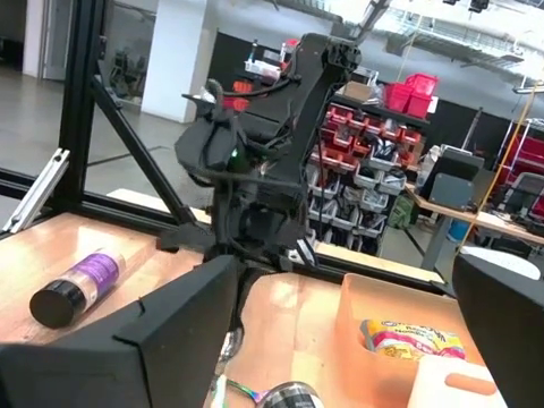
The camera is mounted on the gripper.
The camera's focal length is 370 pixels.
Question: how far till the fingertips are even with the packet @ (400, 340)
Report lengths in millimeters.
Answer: 265mm.

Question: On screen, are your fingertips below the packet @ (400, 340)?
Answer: No.

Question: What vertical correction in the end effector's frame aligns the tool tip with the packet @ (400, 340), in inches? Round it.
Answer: Down: 10in.

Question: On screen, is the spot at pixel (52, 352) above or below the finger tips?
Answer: Below.

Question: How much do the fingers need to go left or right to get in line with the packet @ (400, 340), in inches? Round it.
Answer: Right: 4in.

